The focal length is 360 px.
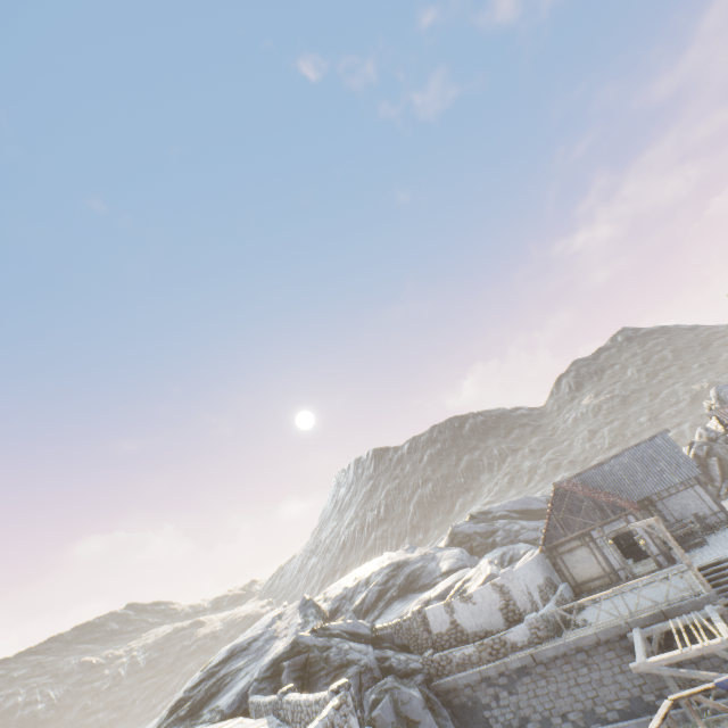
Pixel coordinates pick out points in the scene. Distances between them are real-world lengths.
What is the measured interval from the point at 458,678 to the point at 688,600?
11.2 metres

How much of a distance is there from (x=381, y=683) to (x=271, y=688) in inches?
250

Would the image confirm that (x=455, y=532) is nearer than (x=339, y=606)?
No

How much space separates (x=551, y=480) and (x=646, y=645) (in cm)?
7058

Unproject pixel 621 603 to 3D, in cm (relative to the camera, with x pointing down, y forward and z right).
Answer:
(1171, 1780, 1260)

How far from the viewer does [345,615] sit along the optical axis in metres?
28.8

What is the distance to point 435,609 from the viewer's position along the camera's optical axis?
21.2 metres

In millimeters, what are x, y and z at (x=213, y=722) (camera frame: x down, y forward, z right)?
(19411, 19688, -8152)

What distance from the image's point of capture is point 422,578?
3219 cm

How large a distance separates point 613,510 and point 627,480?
603 cm

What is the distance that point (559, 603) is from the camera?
19922 mm

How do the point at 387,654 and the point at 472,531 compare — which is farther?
the point at 472,531

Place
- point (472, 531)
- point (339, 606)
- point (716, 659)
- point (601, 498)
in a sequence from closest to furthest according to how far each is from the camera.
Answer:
point (716, 659)
point (601, 498)
point (339, 606)
point (472, 531)

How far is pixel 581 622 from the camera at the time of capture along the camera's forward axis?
16.5 m

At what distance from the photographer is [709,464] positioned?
30625mm

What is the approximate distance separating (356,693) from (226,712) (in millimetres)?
7833

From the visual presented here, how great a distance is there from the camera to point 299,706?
14250 mm

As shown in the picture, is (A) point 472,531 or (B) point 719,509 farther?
(A) point 472,531

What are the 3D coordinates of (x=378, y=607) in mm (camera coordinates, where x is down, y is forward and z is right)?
(19460, 29031, 1134)

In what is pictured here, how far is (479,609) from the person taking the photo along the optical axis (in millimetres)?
19938

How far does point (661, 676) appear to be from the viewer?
48.0 feet

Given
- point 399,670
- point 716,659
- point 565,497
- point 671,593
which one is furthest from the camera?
point 565,497

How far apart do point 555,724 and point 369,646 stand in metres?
9.44
